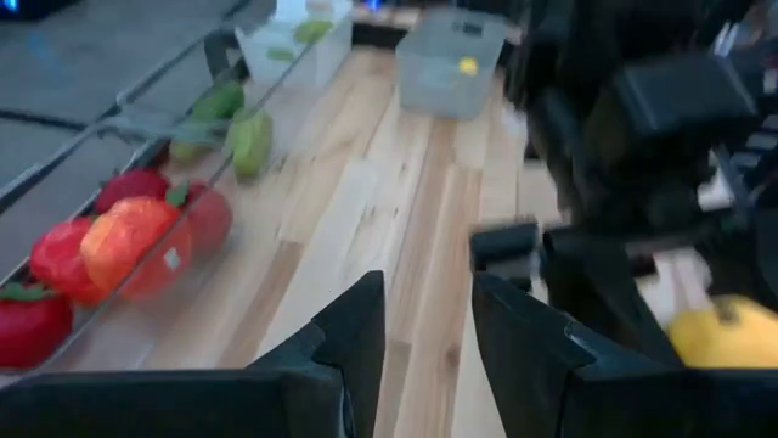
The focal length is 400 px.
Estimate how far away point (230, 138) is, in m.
0.474
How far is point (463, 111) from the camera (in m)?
0.559
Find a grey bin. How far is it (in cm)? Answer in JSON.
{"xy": [457, 34], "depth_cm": 67.2}
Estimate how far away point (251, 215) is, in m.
0.452
